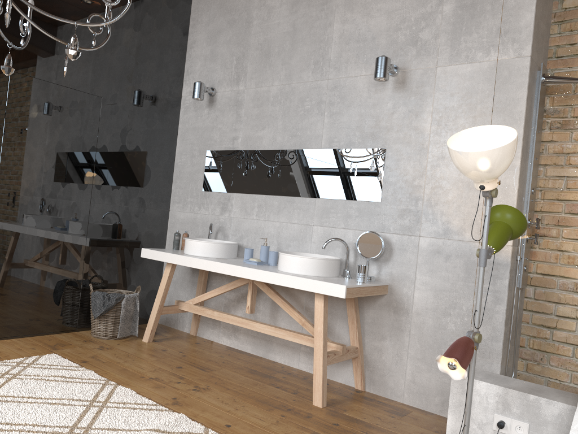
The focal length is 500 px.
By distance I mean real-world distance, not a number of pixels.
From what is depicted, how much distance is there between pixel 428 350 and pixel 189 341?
207 cm

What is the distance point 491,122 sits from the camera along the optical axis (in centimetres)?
246

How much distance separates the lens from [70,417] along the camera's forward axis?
8.28ft

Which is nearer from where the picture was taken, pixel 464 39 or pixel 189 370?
pixel 464 39

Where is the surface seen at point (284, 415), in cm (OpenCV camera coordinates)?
(-2, 114, 287)

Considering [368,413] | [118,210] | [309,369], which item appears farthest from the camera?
[118,210]

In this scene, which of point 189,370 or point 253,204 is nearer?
point 189,370

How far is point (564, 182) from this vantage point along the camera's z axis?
2.25 m

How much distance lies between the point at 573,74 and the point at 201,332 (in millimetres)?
3486

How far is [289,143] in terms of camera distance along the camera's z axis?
13.3 ft

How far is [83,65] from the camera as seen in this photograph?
13.5 feet

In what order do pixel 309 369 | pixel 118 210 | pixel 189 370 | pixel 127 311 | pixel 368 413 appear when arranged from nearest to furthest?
pixel 368 413, pixel 189 370, pixel 309 369, pixel 127 311, pixel 118 210

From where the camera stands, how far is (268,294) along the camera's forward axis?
371 centimetres

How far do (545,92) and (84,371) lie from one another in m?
3.08

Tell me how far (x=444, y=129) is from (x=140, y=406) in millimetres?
2492

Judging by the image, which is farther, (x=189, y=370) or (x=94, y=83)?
(x=94, y=83)

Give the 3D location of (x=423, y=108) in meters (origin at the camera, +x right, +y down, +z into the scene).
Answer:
(0.90, -0.73, 3.36)

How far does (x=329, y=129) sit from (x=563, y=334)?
86.3 inches

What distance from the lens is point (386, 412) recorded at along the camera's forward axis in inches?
122

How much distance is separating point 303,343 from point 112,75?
9.15 ft

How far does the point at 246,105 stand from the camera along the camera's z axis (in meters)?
4.37

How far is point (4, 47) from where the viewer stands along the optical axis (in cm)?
364

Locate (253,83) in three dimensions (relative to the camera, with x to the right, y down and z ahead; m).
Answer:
(-0.31, -1.16, 4.35)
